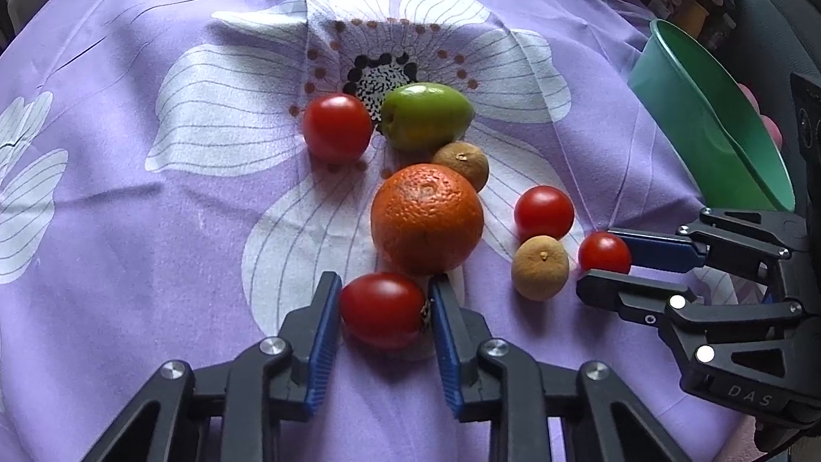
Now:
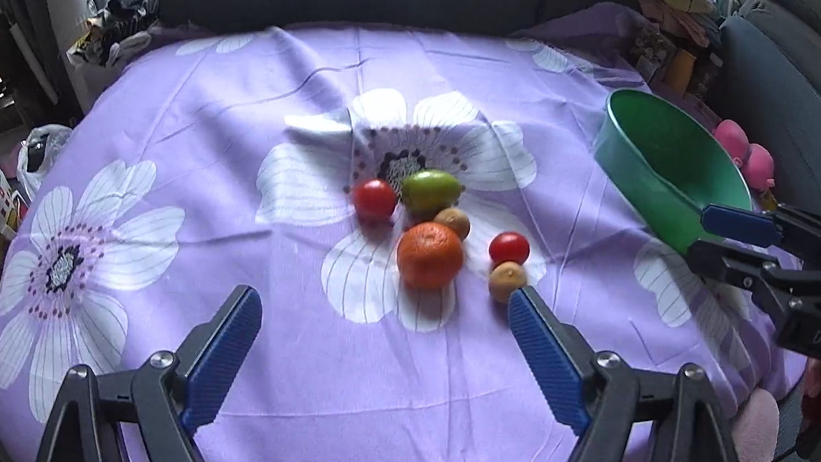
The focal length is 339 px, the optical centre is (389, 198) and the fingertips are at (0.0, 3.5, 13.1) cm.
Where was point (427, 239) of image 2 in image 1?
[424, 190]
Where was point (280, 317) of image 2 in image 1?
[170, 356]
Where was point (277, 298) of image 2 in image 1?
[166, 320]
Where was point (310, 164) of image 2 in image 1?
[240, 74]
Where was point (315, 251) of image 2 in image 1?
[233, 224]
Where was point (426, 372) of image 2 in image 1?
[421, 430]
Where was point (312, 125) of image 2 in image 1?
[249, 19]
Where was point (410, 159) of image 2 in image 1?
[393, 67]
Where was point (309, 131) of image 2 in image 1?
[243, 26]
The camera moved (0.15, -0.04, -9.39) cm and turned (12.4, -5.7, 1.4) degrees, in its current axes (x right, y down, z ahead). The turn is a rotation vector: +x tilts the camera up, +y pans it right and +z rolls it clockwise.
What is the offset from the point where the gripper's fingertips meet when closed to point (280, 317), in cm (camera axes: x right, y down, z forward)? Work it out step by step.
In image 1: (170, 356)
Lens distortion: too large to triangulate
Depth by eye ≈ 16.7 cm
Right of the camera ≈ -5.8 cm
Down from the camera ≈ 6.4 cm
Offset = (right, down, depth) - fingertips = (-5.8, 6.4, 16.7) - (0.0, 3.5, 13.1) = (-5.8, 2.9, 3.6) cm
Is that point where the fingertips would close? no
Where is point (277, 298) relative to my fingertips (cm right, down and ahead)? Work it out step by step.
In image 1: (166, 320)
Lens distortion: large, but it mostly cancels out here
With the camera's turn undone = (166, 320) rotated by (-12.4, 5.7, -1.4) degrees = (195, 406)
Disparity in y = 406 - 298 = 108 px
Pixels from centre = 406 - 198 = 208 px
Depth = (focal length · move down - pixels from centre · move ahead) / disparity = (339 · (-0.04) - 208 · (-9.39)) / 108 = (-13.56 - (-1953.12)) / 108 = 1939.56 / 108 = 18.0 cm
Right of the camera ≈ -6.4 cm
Down from the camera ≈ 5.7 cm
Offset = (right, down, depth) - fingertips = (-6.4, 5.7, 18.0) - (0.0, 3.5, 13.1) = (-6.4, 2.2, 4.9) cm
Is that point where the fingertips would close? no
